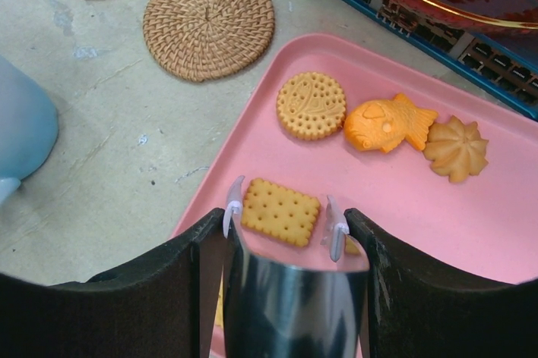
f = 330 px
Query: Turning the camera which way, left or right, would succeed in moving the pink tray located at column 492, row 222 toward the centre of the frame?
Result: Right.
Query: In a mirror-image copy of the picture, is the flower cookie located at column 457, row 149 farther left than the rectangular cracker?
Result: Yes.
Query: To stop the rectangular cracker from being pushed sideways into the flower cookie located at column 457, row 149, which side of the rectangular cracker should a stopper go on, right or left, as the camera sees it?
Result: Right.
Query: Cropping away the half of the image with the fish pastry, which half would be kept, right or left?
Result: Left.
